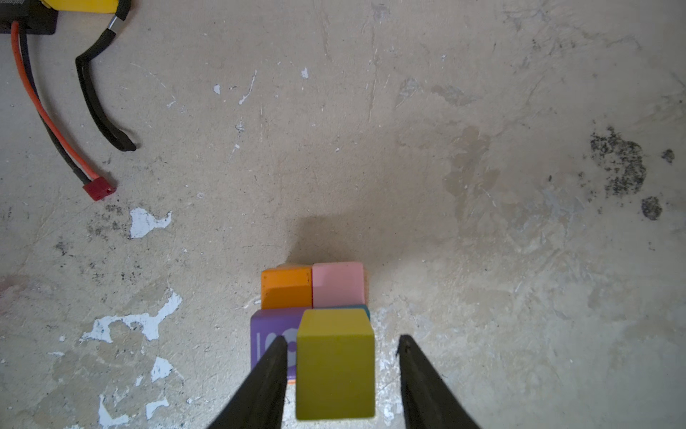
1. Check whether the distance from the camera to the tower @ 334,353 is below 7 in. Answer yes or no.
Yes
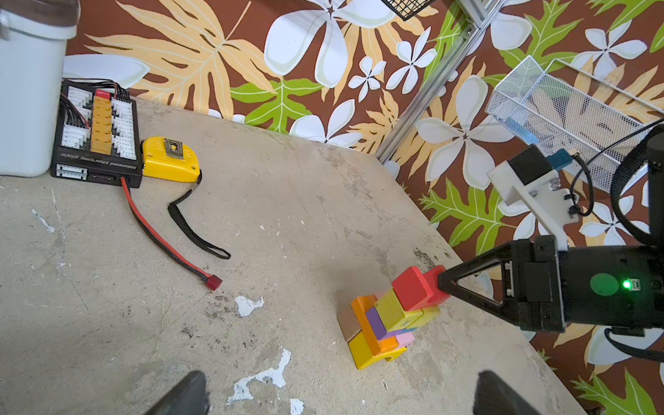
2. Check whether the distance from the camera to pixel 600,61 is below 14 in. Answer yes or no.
No
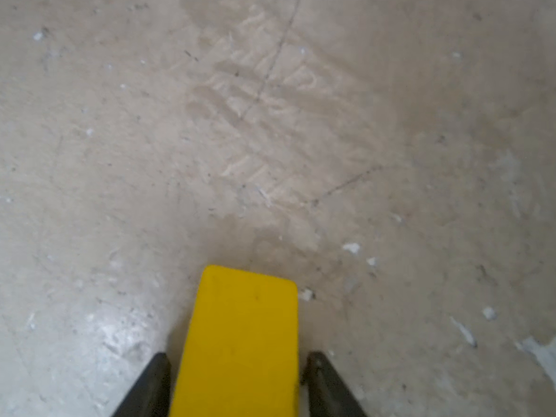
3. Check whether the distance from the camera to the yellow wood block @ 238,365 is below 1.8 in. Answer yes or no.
No
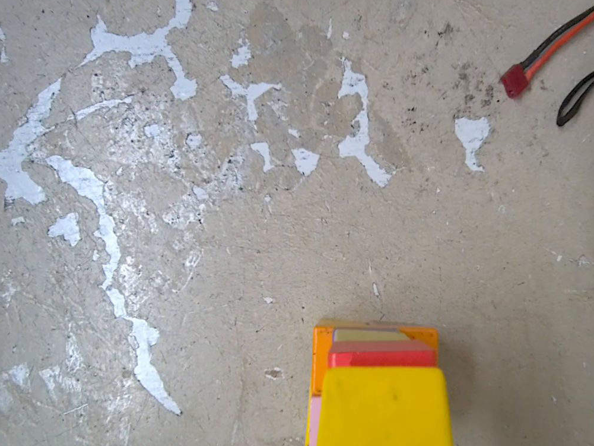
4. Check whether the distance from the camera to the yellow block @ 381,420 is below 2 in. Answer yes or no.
No
